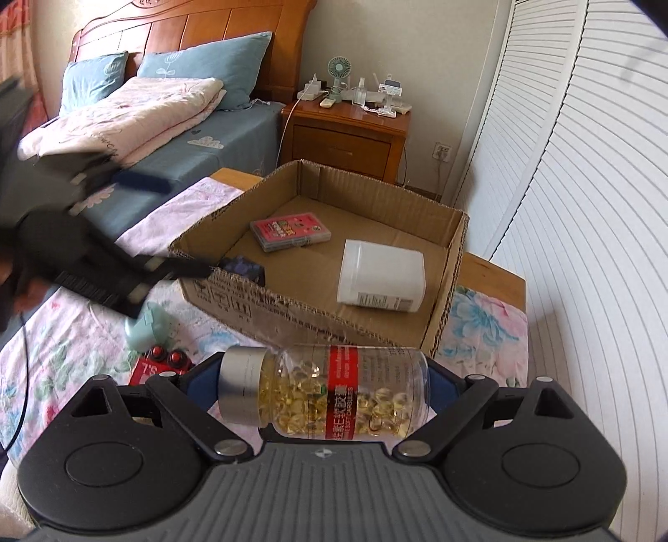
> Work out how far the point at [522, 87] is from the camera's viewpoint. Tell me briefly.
It's roughly 68.3 centimetres from the lens.
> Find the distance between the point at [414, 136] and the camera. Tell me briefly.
Close to 135.3 centimetres.
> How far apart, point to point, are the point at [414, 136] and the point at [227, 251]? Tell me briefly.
About 133.3 centimetres.
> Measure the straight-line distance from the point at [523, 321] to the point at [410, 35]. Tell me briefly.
Around 133.2 centimetres.
